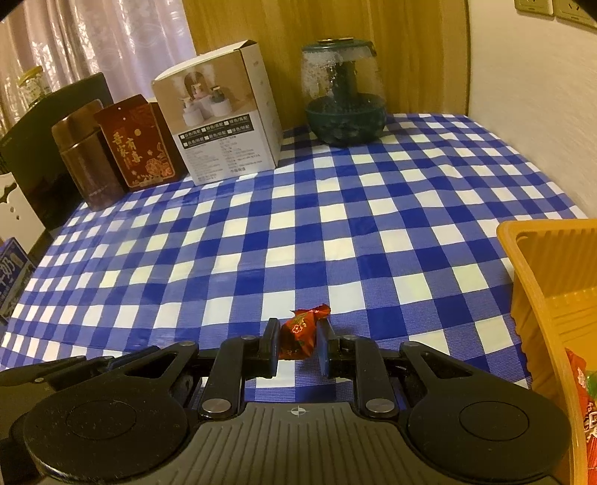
- Distance from camera to the spot at (510, 157): does it exceed 20 cm?
- Yes.
- Could you work out the distance between the red candy located at (300, 332) and the orange tray located at (522, 239)?
- 15.8 cm.
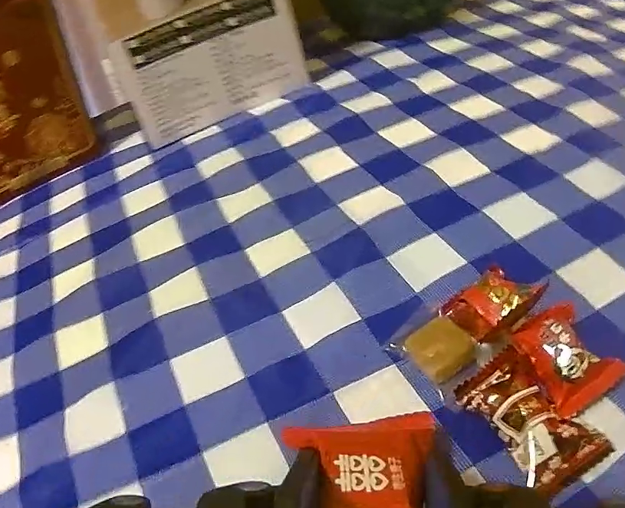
- Distance from camera to the red candy located at (374, 497): does it exceed 20 cm?
- No.
- Could you work out the distance between the spot at (347, 47) and the red candy located at (374, 497)?
- 42.9 cm.
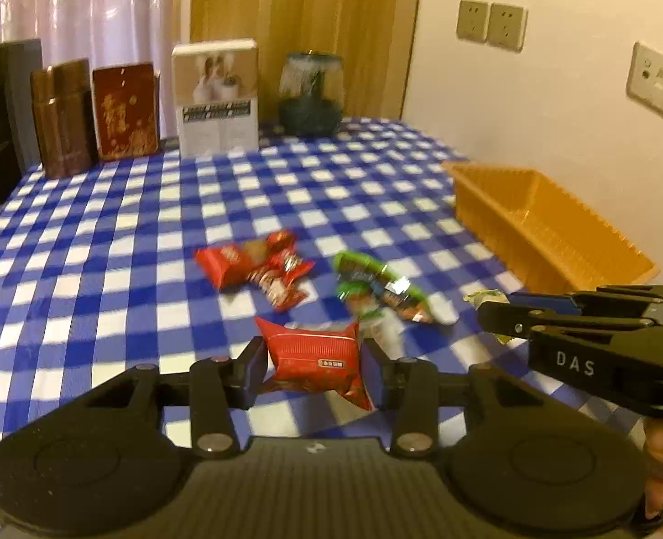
- Distance from camera to the spot at (421, 204): does it exceed 60 cm?
- No.
- Could you work out the distance between the red snack packet located at (313, 361) and the basket located at (548, 229)?
- 45.6 cm.
